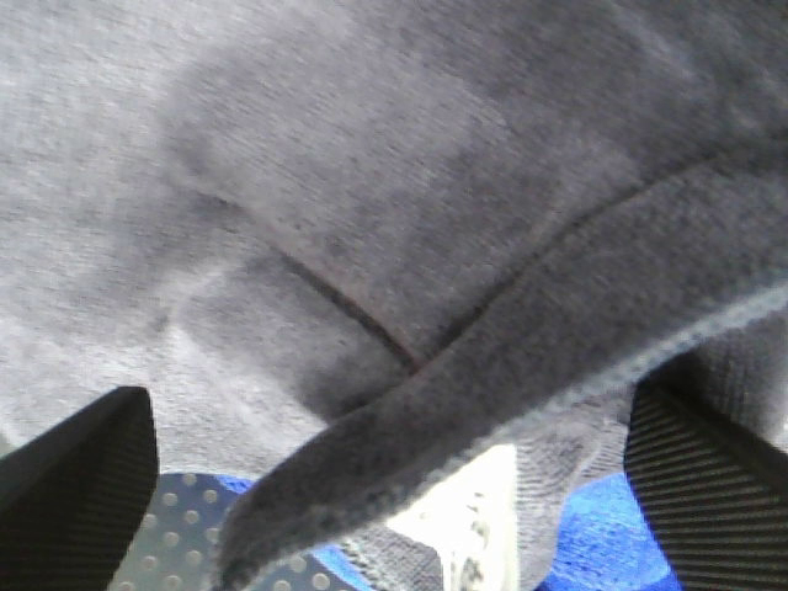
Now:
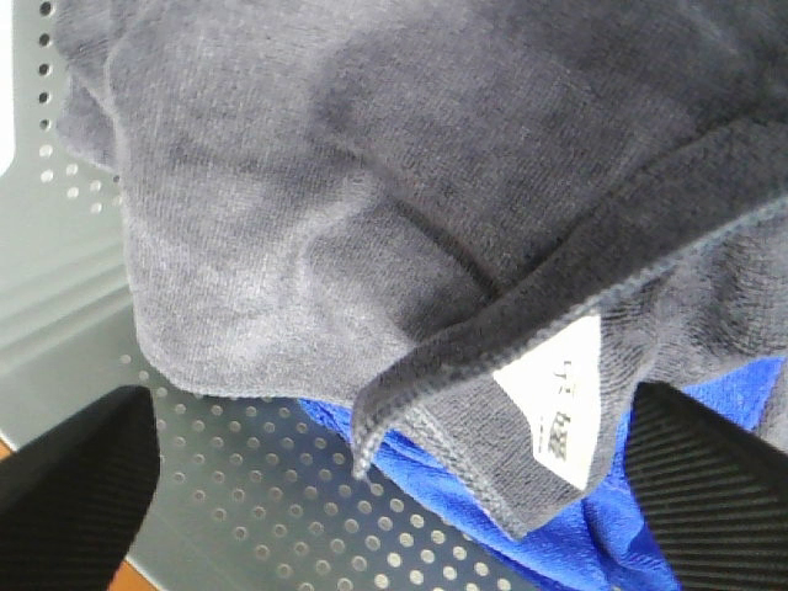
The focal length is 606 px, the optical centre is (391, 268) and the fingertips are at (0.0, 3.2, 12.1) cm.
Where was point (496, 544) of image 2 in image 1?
out of view
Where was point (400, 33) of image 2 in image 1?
[266, 50]
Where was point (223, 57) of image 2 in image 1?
[29, 85]
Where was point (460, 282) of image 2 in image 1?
[367, 348]
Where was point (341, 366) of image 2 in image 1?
[242, 437]
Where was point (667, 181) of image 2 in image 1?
[604, 250]
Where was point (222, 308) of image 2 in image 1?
[75, 387]
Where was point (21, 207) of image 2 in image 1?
out of view
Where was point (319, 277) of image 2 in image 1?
[197, 344]
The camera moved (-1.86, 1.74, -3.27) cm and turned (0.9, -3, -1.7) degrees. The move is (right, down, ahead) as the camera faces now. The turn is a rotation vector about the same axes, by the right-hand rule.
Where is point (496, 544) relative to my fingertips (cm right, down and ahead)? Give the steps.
Same point in image 1: out of view, so can't triangulate
Depth by eye ≈ 23.7 cm
Right of the camera = (x − centre x) × depth ÷ focal length = (496 − 391) × 23.7 ÷ 606 = 4.1 cm
Down from the camera = (y − centre y) × depth ÷ focal length = (544 − 268) × 23.7 ÷ 606 = 10.8 cm
From the fingertips = (right, down, depth) − fingertips = (4.1, 10.8, 23.7) − (0.0, 3.2, 12.1) = (4.1, 7.6, 11.6) cm
Is that point where the fingertips would close? no
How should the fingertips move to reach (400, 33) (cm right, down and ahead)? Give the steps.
Same point in image 1: (266, 50)
Lens distortion: small
Without the rotation = (266, 50) rotated by (-0.9, 3, 1.7) degrees = (306, 60)
Shift in x = 306 − 400 = -94 px
Pixels from centre = 306 − 391 = -85 px
Depth = (focal length × move right − pixels from centre × move ahead) ÷ shift = (606 × (-1.86) − (-85) × (-3.27)) ÷ (-94) = (-1127.16 − 277.95) ÷ (-94) = -1405.11 ÷ (-94) = 14.9 cm
Right of the camera = (x − centre x) × depth ÷ focal length = (400 − 391) × 14.9 ÷ 606 = 0.2 cm
Down from the camera = (y − centre y) × depth ÷ focal length = (33 − 268) × 14.9 ÷ 606 = -5.8 cm
From the fingertips = (right, down, depth) − fingertips = (0.2, -5.8, 14.9) − (0.0, 3.2, 12.1) = (0.2, -9.0, 2.8) cm
Is that point where the fingertips would close? no
